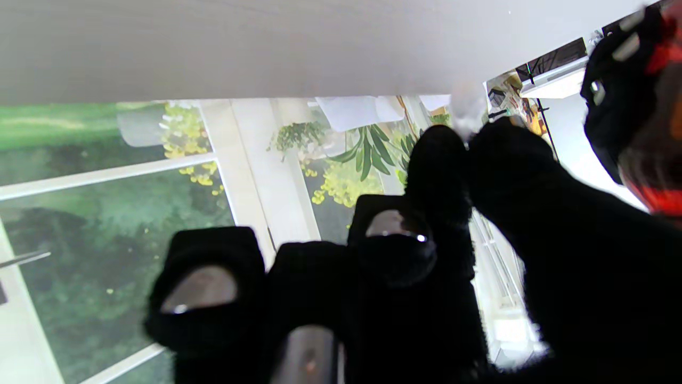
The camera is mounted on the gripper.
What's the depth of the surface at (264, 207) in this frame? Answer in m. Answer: 0.448
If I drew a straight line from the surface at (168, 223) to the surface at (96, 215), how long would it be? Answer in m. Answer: 0.070
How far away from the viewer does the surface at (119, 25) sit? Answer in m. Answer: 0.227
